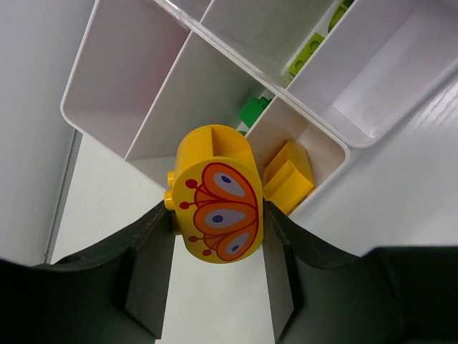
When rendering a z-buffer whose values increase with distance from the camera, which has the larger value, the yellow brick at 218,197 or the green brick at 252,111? The green brick.
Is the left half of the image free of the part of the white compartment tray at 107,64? No.
